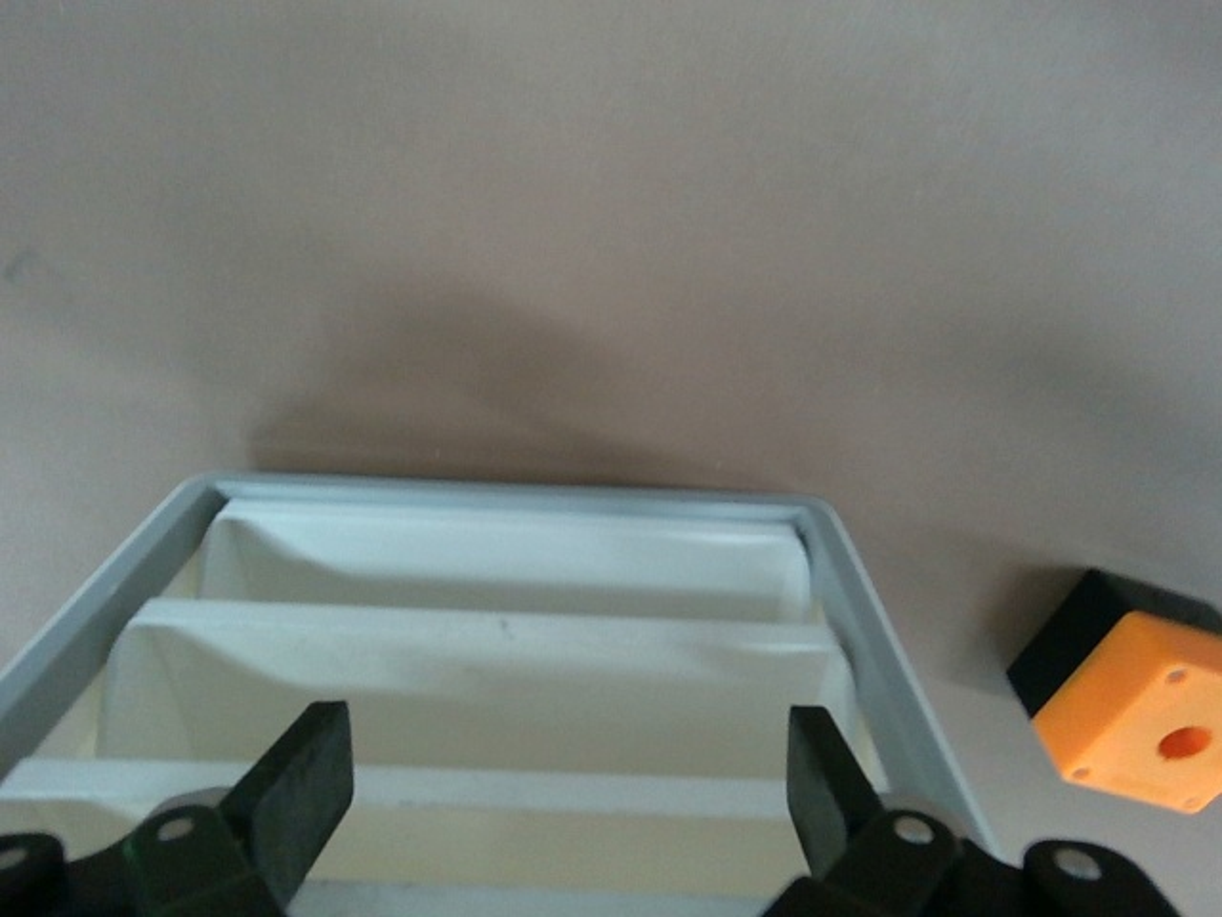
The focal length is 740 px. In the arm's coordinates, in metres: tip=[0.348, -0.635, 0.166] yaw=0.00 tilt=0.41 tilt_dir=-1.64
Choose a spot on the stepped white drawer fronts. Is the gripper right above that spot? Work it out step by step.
Stepped white drawer fronts: at (495, 652)
Spot straight below the gripper: (602, 413)
Gap right in the image ~ -0.036 m
Gap up in the image ~ -0.052 m
Image right, in the arm's axes = (cos(yaw), sin(yaw)) = (cos(0.00), sin(0.00)) = (1.000, 0.000)
Image up, in the arm's axes = (-sin(yaw), cos(yaw)) = (0.000, 1.000)
Move = gap right * image right + gap up * image up = -0.036 * (1.000, 0.000) + (-0.052) * (0.000, 1.000) = (-0.036, -0.052) m
Goal = tip + move = (0.348, -0.635) + (-0.036, -0.052) = (0.312, -0.687) m
Length of the move = sqrt((-0.036)**2 + (-0.052)**2) = 0.063 m
Lined up (within 0.02 m)? 0.063 >= 0.02, so no
